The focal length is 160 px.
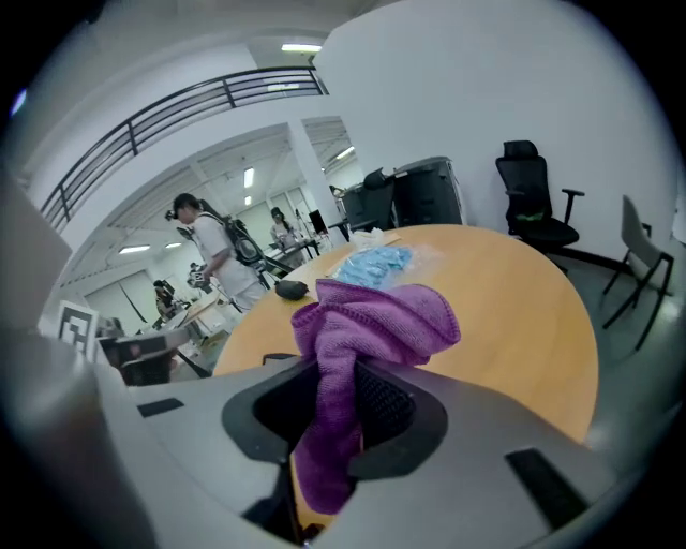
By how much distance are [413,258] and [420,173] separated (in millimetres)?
1154

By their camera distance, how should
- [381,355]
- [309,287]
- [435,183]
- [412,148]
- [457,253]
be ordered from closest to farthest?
[381,355] < [457,253] < [309,287] < [435,183] < [412,148]

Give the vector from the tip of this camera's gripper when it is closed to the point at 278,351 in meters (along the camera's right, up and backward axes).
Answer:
(-0.138, -0.124, -0.246)

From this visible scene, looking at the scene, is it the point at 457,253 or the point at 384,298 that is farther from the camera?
the point at 457,253

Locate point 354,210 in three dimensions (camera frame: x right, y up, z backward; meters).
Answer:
(0.193, 0.850, -1.984)

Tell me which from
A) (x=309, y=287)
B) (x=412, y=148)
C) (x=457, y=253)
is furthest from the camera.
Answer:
(x=412, y=148)

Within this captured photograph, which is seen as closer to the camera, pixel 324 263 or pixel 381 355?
pixel 381 355

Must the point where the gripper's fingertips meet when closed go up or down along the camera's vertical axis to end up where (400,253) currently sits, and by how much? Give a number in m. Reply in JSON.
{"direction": "up", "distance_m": 0.124}

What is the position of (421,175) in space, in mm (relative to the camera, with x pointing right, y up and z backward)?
(688, 847, -1133)

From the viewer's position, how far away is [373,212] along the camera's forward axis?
1.659 metres

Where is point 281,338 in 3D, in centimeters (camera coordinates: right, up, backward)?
(-15.0, -16.0, -39.3)

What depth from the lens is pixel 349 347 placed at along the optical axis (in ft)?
0.314

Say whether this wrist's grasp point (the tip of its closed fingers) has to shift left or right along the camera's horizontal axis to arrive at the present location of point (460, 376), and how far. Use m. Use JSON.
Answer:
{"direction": "right", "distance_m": 0.173}

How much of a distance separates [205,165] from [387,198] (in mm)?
2879

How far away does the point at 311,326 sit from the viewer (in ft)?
0.338

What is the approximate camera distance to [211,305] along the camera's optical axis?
2.094m

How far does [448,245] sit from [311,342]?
544mm

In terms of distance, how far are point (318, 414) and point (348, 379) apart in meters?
0.034

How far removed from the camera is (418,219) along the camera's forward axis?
1.404m

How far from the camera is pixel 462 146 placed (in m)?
1.150

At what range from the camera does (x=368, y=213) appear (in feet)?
5.766

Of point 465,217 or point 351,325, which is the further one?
point 465,217

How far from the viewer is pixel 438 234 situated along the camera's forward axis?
1.827 ft

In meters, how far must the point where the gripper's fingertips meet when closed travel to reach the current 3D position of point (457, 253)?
0.480

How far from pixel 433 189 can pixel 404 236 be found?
91.0cm

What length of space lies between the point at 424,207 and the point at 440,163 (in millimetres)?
411

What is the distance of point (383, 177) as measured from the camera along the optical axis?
1.303 m
